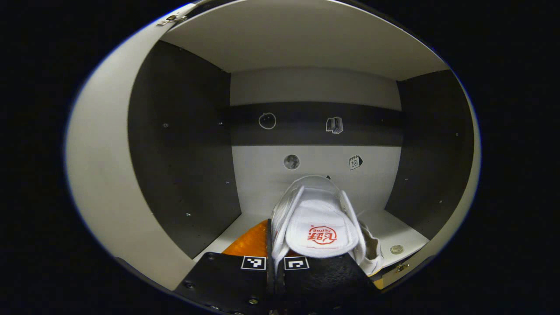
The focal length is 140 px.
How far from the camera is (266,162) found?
0.448m

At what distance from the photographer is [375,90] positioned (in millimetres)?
357

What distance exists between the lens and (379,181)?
437mm

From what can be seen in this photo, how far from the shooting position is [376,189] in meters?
0.447

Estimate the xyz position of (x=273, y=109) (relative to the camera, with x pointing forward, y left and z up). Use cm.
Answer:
(40.6, 1.7, 17.2)

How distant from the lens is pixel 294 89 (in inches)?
15.20

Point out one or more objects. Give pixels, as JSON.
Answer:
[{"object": "white shoe", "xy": [316, 222]}]

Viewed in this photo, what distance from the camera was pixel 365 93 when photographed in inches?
14.46

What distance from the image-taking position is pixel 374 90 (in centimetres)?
35.7

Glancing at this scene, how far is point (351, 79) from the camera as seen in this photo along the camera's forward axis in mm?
359
